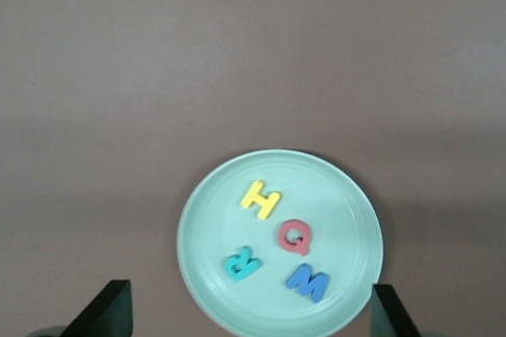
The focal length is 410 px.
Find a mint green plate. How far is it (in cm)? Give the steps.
Pixel: (255, 308)
Edges: (208, 175), (351, 318)
Span in pixels = sqrt((351 - 208)^2 + (318 - 175)^2) = 202 px
Real span ≈ 19.7 cm
Depth = focal length * real span / span in pixels = 410 * 19.7 / 202 = 40.0 cm
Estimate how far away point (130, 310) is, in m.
0.148
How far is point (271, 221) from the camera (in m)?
0.413
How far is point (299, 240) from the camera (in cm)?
40.6
